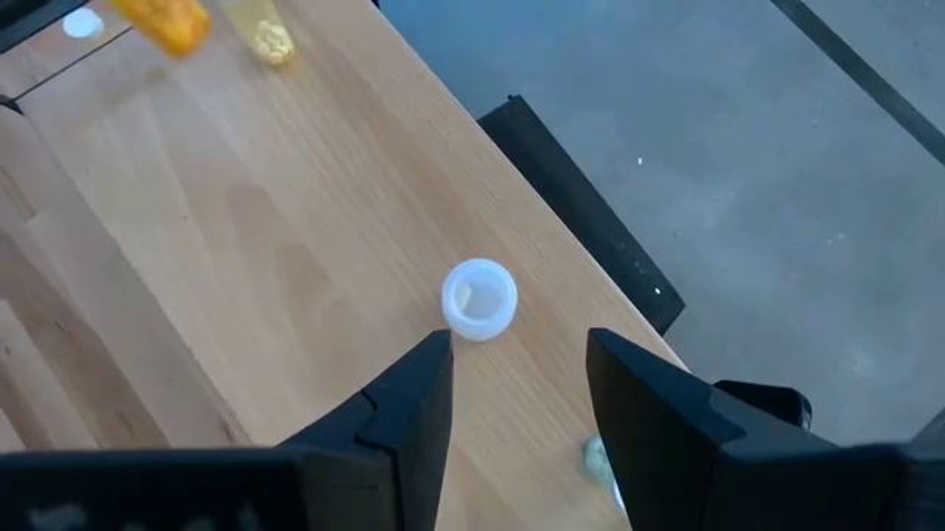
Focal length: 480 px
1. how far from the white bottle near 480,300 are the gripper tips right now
The fingertips are 8.7 cm from the white bottle near 480,300.
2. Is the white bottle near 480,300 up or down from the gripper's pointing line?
In gripper coordinates, pointing straight at the white bottle near 480,300 requires the gripper to move down.
